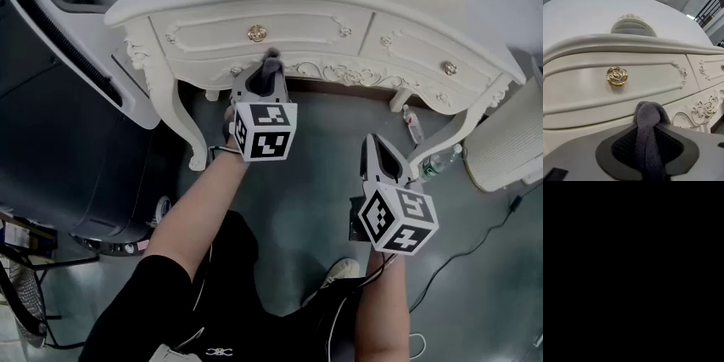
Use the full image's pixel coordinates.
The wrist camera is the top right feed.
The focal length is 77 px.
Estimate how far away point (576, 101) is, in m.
0.088
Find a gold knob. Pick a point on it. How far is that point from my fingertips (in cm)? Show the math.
Where the fingertips would meet: pixel (649, 121), depth ~ 11.0 cm
Gold knob: pixel (617, 76), depth ~ 10.4 cm
Forward = object depth - fingertip depth = 10.4 - 11.0 = -0.6 cm
Right of the fingertips ~ -4.5 cm
Down from the fingertips ~ -6.6 cm
Straight-line distance = sqrt(forward**2 + right**2 + down**2) = sqrt((-0.6)**2 + (-4.5)**2 + (-6.6)**2) = 8.0 cm
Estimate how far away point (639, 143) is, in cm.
8.4
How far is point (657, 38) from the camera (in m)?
0.162
